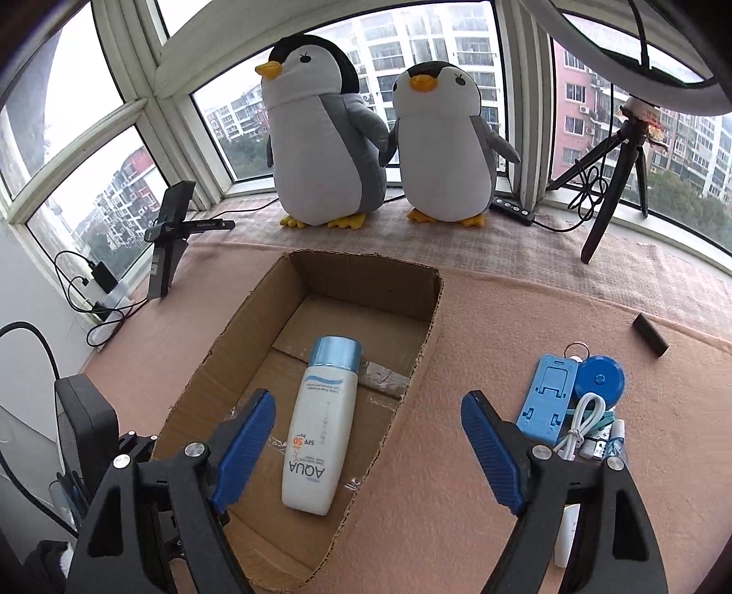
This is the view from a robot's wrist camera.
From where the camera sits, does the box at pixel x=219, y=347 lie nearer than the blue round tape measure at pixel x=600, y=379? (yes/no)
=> no
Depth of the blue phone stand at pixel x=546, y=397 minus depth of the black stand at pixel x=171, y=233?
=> -201 mm
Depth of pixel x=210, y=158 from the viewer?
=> 532 mm
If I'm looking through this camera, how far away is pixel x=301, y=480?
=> 172 mm
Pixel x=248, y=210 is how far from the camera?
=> 515 mm
